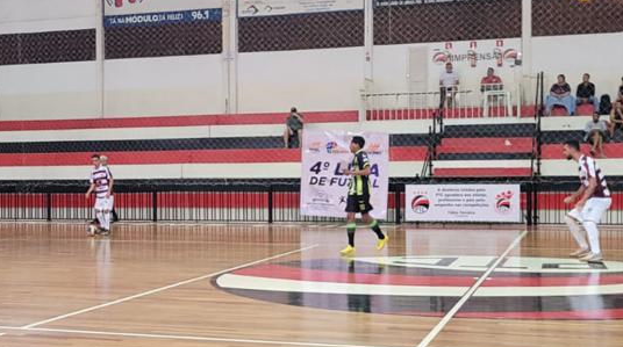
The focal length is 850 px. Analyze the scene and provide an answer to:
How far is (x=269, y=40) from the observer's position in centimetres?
2584

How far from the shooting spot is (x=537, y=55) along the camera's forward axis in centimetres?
2442

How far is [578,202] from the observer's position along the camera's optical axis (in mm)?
12270

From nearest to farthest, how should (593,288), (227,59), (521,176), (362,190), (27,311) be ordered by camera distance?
(27,311), (593,288), (362,190), (521,176), (227,59)

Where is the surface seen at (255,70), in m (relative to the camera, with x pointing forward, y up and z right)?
(25.89, 3.16, -1.73)

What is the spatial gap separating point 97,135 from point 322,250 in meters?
14.4

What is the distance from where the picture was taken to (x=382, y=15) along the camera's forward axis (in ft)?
82.6

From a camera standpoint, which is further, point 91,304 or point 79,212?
point 79,212

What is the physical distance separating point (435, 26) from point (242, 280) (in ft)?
54.5

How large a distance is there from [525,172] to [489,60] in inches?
161

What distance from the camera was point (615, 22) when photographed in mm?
24046

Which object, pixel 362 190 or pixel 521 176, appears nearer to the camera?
pixel 362 190

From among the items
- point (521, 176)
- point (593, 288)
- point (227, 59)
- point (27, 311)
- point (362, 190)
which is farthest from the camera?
point (227, 59)

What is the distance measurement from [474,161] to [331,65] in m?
5.45

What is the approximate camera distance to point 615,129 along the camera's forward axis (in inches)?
888

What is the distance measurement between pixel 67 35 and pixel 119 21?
1.86m

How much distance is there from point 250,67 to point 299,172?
3.99 m

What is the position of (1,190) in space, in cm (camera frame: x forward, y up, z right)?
(2391, -51, -904)

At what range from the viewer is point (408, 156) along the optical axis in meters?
23.2

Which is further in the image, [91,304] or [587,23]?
[587,23]

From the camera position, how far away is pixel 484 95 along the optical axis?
24546 mm

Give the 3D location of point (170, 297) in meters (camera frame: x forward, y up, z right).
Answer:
(8.34, -1.24, -1.40)

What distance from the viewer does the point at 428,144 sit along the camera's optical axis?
2302 cm
